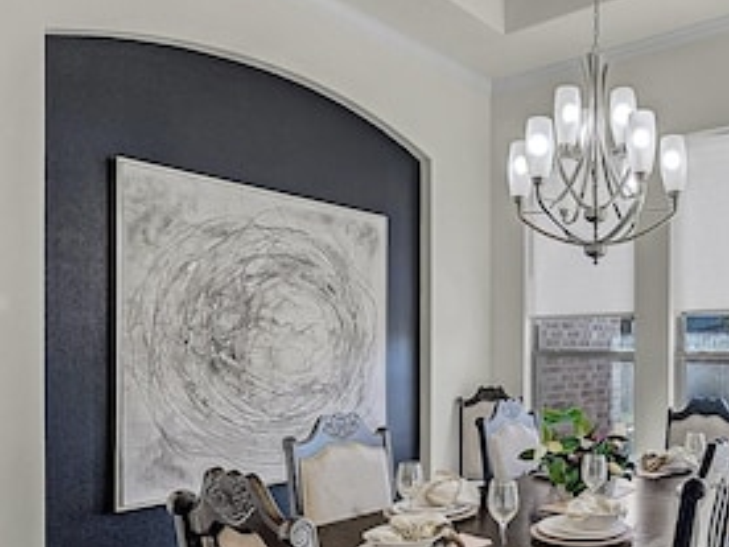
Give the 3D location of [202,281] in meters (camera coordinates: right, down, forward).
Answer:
(-0.72, 0.06, 3.83)

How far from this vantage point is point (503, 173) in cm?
535

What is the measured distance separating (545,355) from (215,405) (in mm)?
2251

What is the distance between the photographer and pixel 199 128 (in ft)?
13.0

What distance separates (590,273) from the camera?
4.78 m

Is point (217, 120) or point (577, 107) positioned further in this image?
point (217, 120)

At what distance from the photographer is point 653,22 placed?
434 cm

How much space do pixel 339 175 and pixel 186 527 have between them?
3.07 m

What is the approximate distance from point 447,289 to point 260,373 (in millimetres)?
1532

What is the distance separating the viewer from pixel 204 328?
3.82 meters

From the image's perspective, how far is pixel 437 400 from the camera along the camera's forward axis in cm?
493

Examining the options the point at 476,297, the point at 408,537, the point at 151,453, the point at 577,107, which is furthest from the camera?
the point at 476,297

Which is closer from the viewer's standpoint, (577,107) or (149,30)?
(577,107)

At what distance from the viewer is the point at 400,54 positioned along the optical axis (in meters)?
4.85

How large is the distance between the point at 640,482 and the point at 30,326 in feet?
8.31

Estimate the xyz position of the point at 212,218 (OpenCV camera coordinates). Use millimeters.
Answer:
(-682, -243, 3899)

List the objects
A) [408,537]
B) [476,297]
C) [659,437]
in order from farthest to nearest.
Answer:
1. [476,297]
2. [659,437]
3. [408,537]

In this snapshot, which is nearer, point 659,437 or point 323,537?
point 323,537

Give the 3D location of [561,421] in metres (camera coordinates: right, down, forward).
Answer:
(0.64, 0.48, 2.41)

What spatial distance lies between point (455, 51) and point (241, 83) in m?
1.51

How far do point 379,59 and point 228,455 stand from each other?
2.42m

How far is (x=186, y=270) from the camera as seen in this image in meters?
3.78

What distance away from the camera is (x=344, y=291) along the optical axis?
4.44 m
